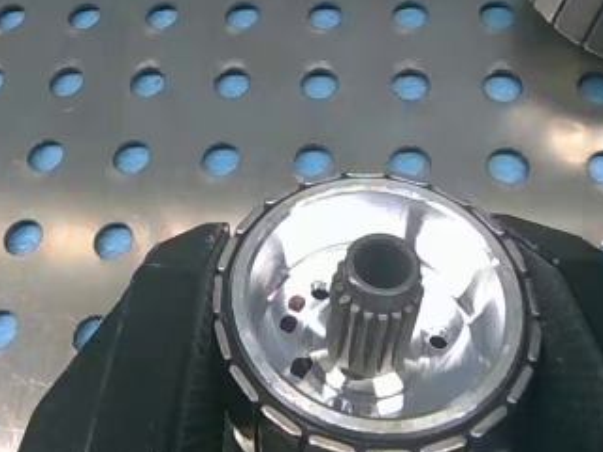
### With the spot at pixel x=134, y=309 as zero, what's the depth of the spot at pixel x=183, y=32 in inches?
The gap is 2.2in.

### Between the spot at pixel x=556, y=371 and the spot at pixel x=81, y=53, what's closest to the camera?
The spot at pixel x=556, y=371 sits closer.

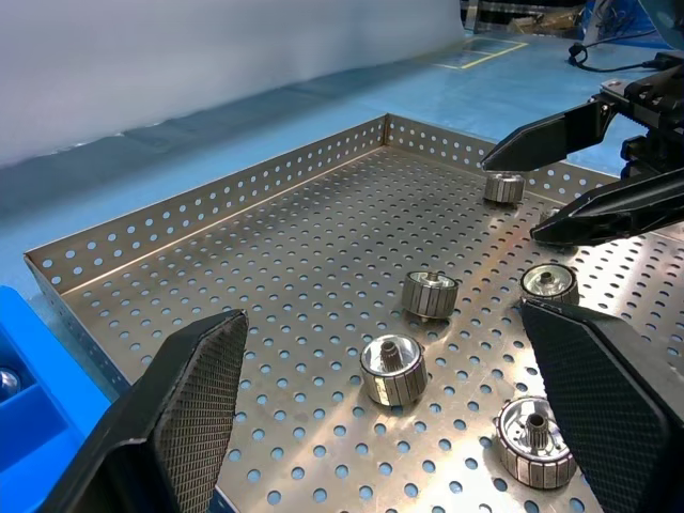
### With the spot at pixel x=206, y=356 as zero, what's the depth of the spot at pixel x=451, y=432 in inches?
The gap is 5.3in.

### Between the spot at pixel x=146, y=226 and the spot at pixel x=96, y=83, what's closest to the camera?
The spot at pixel x=146, y=226 sits closer.

